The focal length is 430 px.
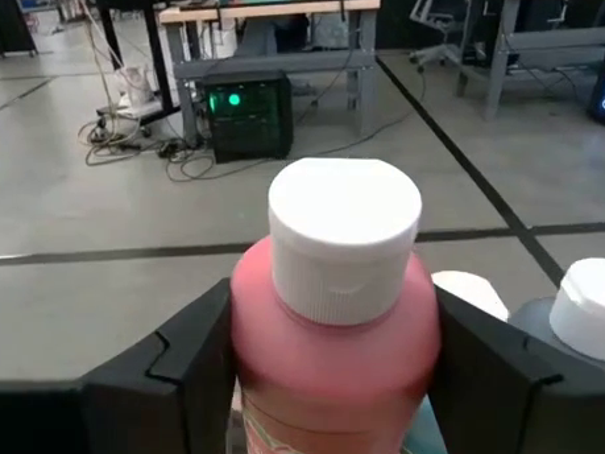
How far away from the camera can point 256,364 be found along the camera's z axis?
0.279 ft

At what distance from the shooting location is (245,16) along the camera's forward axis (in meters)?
2.465

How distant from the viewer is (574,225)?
1.987 m

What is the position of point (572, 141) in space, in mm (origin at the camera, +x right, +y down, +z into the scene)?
(1704, -537, 2744)

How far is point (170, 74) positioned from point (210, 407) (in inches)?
143.57

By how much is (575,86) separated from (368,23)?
6.577 feet

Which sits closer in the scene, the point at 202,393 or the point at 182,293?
the point at 202,393

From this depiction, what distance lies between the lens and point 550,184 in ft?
7.569

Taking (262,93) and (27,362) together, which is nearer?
(27,362)

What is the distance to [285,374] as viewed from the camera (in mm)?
82

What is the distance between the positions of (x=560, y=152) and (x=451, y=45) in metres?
1.741

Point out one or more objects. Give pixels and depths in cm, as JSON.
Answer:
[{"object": "pink-red paint bottle", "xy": [332, 335], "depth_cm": 8.2}, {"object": "cap", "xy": [344, 236], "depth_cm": 6.9}]

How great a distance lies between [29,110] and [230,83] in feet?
7.912

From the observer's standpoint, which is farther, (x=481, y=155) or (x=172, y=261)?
(x=481, y=155)

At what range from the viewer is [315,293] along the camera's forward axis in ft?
0.251

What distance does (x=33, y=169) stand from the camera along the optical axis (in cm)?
271.5

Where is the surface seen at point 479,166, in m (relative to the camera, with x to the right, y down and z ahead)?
(1.019, -0.347, 2.504)

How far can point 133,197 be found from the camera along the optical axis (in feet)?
7.810
